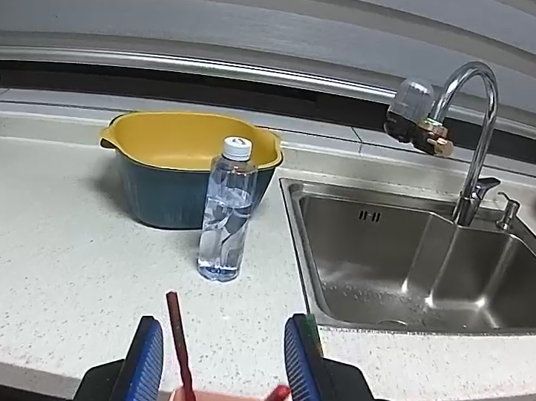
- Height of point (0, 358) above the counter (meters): 0.000
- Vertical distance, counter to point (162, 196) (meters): 0.060
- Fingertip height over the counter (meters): 0.264
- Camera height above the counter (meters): 0.356
